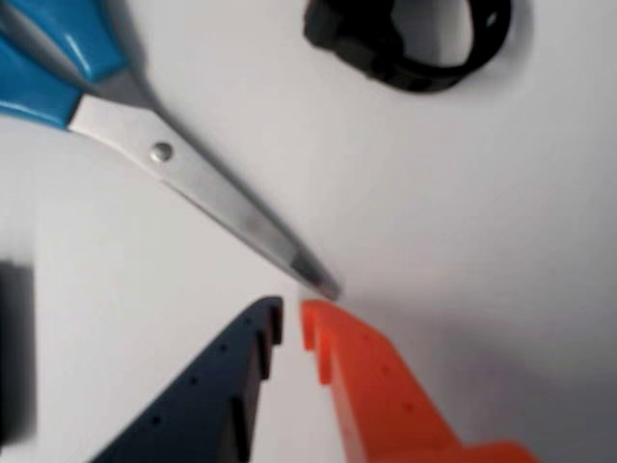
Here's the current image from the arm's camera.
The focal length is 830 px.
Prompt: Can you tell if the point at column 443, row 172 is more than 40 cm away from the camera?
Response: no

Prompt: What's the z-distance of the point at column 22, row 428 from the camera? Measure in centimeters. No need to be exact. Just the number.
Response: 20

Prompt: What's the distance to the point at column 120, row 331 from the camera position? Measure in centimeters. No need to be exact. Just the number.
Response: 20

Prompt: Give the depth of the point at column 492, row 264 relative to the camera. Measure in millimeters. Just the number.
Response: 213

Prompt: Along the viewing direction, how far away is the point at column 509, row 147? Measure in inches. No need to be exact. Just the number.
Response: 8

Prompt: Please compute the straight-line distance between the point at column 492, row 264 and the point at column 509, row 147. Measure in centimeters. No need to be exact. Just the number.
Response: 3

